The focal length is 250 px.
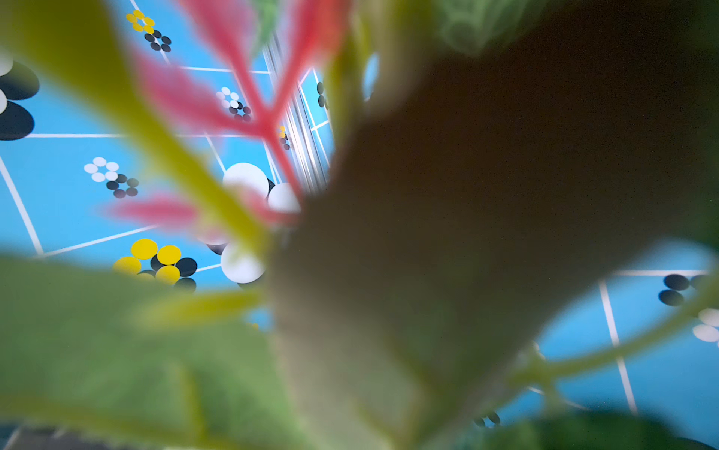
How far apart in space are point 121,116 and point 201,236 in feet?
1.411

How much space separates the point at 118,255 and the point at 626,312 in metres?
0.622

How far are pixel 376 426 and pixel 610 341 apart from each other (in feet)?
1.063

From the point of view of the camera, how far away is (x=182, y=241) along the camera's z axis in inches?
15.92

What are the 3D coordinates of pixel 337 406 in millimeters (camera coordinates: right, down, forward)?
(-10, 48, 69)

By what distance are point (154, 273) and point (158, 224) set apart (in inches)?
2.70

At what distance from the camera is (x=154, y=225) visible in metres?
0.384

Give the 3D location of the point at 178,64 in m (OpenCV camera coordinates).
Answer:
(-0.328, -0.243, 0.420)

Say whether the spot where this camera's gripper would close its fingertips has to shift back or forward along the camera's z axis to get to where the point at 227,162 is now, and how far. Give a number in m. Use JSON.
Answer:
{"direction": "forward", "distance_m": 0.376}

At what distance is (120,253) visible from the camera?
1.168ft

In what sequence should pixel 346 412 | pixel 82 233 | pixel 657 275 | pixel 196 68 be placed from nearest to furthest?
pixel 346 412 → pixel 657 275 → pixel 82 233 → pixel 196 68

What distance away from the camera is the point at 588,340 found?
0.277 metres

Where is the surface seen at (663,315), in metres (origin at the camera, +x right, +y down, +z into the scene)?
(0.269, 0.083, 0.232)

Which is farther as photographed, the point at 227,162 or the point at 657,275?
the point at 227,162

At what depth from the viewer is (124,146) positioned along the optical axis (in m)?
0.367

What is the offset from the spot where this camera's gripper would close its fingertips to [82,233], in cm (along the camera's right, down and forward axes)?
(-38.8, -3.4, 23.9)

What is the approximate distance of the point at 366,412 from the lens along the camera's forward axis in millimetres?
69

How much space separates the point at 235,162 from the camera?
0.477 meters

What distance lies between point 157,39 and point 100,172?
0.715 ft

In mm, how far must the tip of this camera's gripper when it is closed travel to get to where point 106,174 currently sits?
469

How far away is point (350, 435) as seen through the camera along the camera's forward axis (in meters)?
0.062

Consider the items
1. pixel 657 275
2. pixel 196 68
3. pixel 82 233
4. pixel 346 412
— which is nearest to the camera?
pixel 346 412

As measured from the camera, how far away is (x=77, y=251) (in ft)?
1.080

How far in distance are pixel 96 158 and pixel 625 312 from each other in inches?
26.09

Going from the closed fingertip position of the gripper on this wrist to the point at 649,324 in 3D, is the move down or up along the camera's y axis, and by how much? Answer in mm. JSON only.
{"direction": "down", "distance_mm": 43}

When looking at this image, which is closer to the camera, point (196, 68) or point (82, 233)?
point (82, 233)
